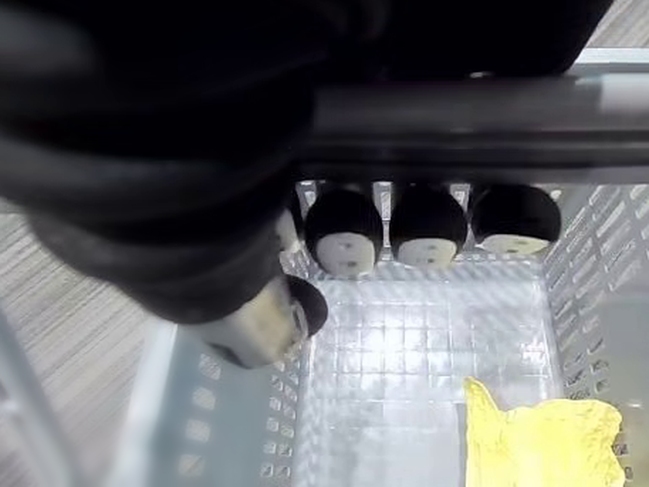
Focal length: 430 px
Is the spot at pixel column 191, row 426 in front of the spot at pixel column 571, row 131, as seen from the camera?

no

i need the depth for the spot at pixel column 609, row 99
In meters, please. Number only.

0.08

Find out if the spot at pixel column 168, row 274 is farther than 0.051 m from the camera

yes

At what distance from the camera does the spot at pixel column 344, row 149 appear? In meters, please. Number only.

0.09

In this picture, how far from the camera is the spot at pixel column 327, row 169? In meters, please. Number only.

0.10

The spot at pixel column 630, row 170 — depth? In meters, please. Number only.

0.09

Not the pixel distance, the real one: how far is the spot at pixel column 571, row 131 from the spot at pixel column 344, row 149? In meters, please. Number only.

0.04

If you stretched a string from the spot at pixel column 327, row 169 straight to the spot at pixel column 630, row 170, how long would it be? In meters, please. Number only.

0.06

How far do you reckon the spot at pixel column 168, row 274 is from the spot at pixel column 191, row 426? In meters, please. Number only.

0.17

